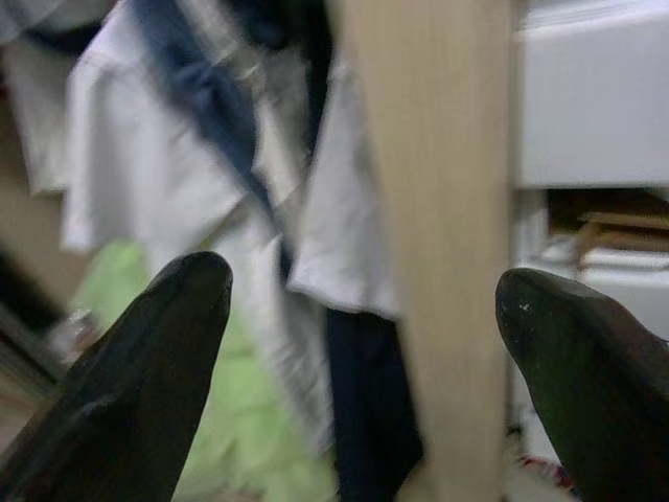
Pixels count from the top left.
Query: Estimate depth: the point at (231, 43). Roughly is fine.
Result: around 0.39 metres
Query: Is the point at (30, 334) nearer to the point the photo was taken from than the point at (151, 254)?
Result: no
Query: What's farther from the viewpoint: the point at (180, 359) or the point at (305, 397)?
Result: the point at (305, 397)
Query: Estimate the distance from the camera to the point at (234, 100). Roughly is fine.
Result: around 0.39 metres
